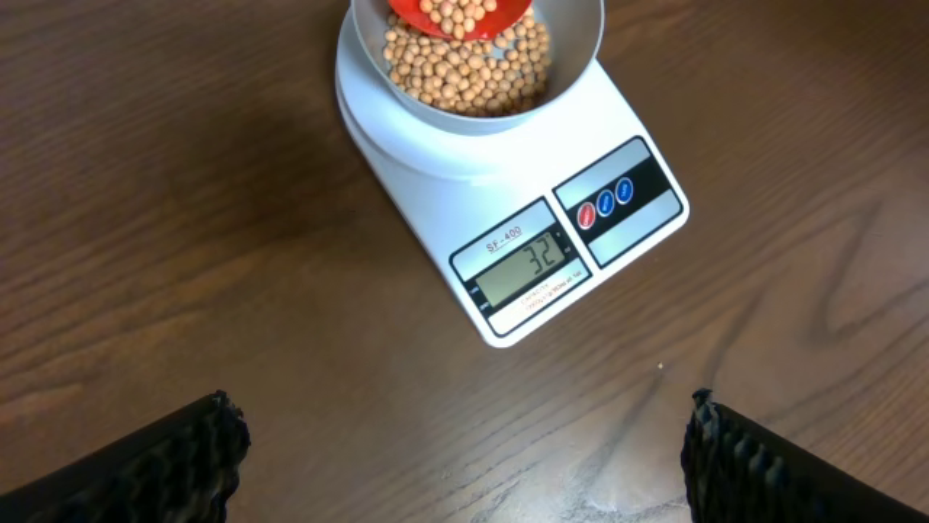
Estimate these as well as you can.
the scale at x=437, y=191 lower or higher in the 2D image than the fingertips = higher
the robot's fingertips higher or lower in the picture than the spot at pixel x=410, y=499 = higher
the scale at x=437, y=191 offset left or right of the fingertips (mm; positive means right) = -17
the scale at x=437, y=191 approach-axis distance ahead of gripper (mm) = 186
